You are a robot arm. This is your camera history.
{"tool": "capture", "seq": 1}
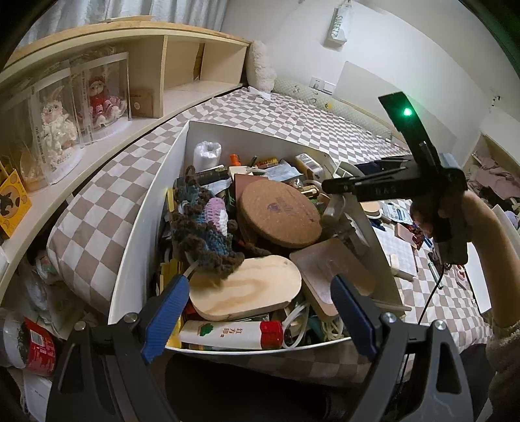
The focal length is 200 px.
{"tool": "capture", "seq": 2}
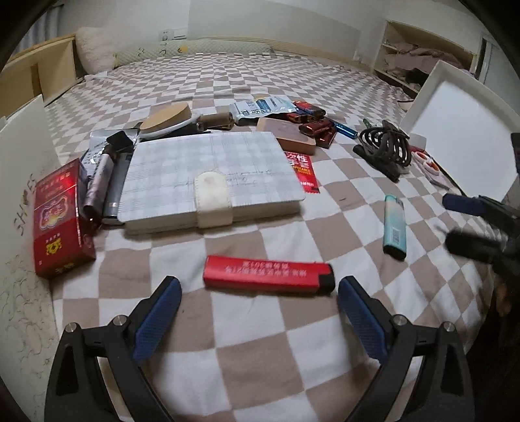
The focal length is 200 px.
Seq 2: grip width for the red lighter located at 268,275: 1.9 cm
